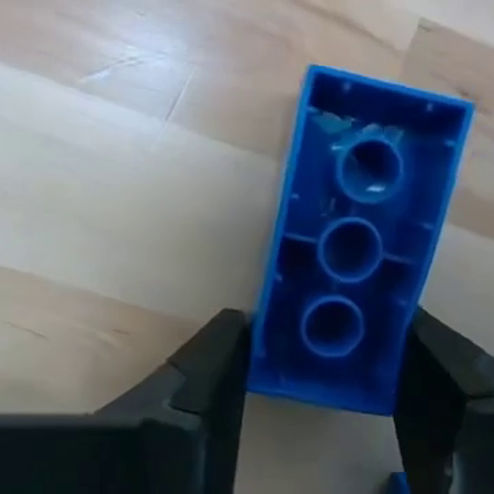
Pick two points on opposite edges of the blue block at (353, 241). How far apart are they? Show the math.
True size ≈ 6.1 cm
Endpoints: (314, 402), (392, 84)
Size in the image = sqrt((392 - 314)^2 + (402 - 84)^2) = 327 px
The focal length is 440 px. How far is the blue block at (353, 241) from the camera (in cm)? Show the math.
Distance from the camera = focal length * true size / size in the image = 440 * 6.1 / 327 = 8.2 cm
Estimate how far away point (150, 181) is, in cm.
9.6
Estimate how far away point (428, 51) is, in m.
0.10
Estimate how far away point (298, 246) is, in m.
0.09
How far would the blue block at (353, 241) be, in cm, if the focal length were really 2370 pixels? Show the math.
Distance from the camera = focal length * true size / size in the image = 2370 * 6.1 / 327 = 44.2 cm
